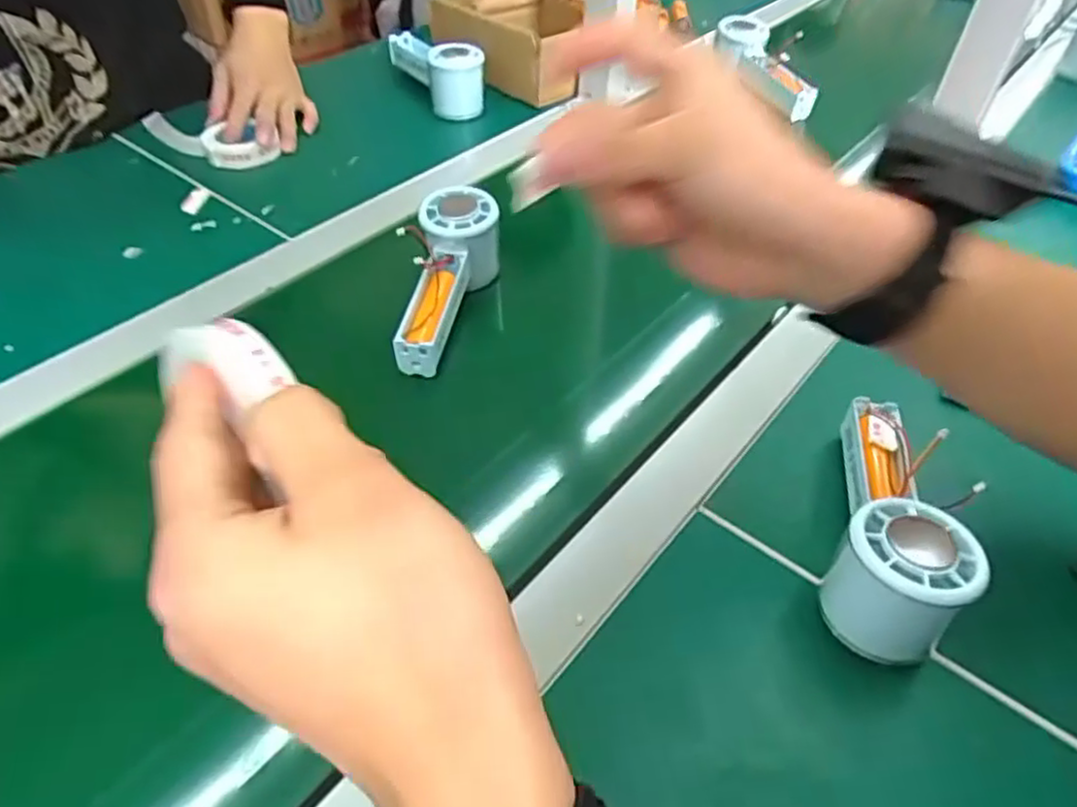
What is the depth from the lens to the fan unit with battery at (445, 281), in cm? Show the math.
Opposite edges: (440, 189), (434, 376)
Real size across the line of sight ≈ 13.3 cm
Apparent size = √((440 − 434)² + (376 − 189)²) = 187 px
Focal length ≈ 690 px
Distance from the camera = focal length × real size ÷ apparent size = 690 × 13.3 ÷ 187 = 49.1 cm
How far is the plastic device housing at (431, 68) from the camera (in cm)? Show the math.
Opposite edges: (390, 59), (485, 59)
Real size across the line of sight ≈ 10.2 cm
Apparent size = 485 − 390 = 95 px
Distance from the camera = focal length × real size ÷ apparent size = 690 × 10.2 ÷ 95 = 74.1 cm
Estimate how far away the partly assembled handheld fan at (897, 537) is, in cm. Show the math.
Opposite edges: (896, 405), (860, 655)
Real size across the line of sight ≈ 13.1 cm
Apparent size = √((896 − 860)² + (655 − 405)²) = 253 px
Distance from the camera = focal length × real size ÷ apparent size = 690 × 13.1 ÷ 253 = 35.7 cm
